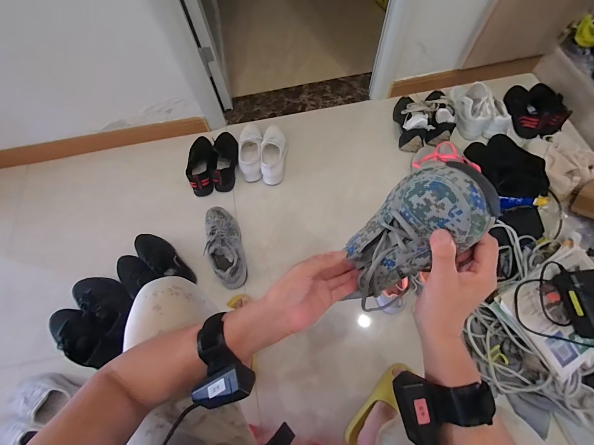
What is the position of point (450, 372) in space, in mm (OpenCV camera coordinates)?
(162, 158, 293)

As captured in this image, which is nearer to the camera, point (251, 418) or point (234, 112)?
point (251, 418)

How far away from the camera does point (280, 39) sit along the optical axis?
53.07 inches

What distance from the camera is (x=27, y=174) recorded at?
43.81 inches

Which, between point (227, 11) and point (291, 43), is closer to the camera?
point (291, 43)

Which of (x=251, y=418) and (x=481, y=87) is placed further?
(x=481, y=87)

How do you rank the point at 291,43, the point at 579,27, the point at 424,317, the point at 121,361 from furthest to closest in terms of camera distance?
the point at 291,43 → the point at 579,27 → the point at 121,361 → the point at 424,317

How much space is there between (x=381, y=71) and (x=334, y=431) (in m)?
1.19

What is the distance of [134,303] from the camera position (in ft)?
1.39

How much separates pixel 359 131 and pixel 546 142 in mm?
661

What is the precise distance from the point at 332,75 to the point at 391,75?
0.30 meters

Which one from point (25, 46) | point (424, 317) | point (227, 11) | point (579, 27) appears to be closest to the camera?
point (424, 317)

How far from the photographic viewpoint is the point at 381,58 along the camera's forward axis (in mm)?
1013

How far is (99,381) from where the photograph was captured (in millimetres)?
314

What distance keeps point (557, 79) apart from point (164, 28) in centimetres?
143.0

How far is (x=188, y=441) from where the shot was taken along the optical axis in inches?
15.90

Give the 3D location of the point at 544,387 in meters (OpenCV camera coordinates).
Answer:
(0.614, 0.409, 0.689)

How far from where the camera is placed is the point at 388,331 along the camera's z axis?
31.41 inches

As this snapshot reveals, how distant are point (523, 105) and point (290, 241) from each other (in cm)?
104.0

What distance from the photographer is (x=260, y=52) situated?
4.432 ft

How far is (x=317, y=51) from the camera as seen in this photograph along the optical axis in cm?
130.0

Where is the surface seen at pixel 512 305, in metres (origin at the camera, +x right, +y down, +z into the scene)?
(0.538, 0.208, 0.693)

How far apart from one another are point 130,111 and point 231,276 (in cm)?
72.6
